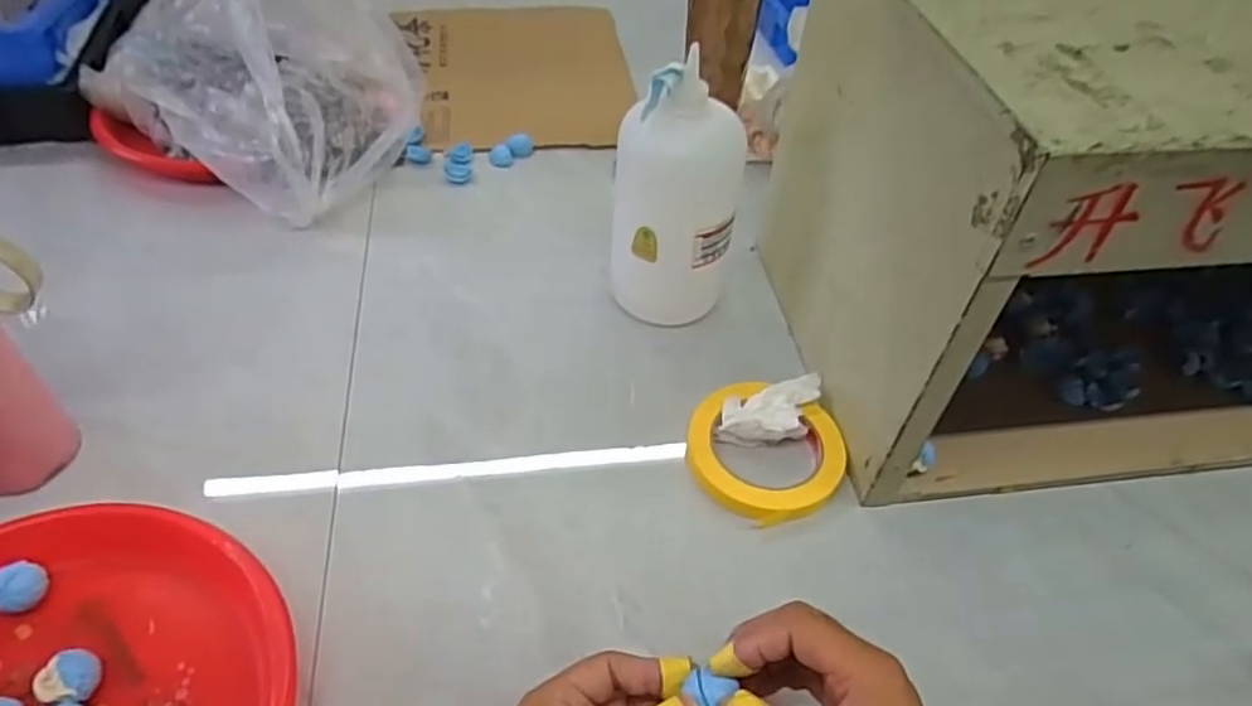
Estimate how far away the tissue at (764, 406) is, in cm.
56.5
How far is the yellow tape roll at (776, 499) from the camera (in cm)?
54.7
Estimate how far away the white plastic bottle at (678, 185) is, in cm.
58.9
